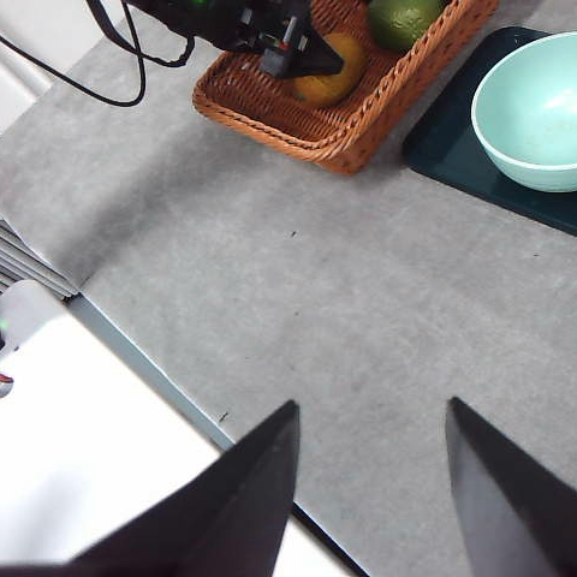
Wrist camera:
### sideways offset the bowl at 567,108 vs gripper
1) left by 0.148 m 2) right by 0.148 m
2)

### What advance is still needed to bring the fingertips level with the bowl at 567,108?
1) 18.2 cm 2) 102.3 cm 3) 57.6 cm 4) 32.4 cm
4)

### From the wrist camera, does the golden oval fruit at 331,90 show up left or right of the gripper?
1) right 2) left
2)

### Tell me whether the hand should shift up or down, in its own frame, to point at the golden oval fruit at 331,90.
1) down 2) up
2)

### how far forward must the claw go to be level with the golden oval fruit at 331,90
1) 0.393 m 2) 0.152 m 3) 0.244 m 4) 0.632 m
1)

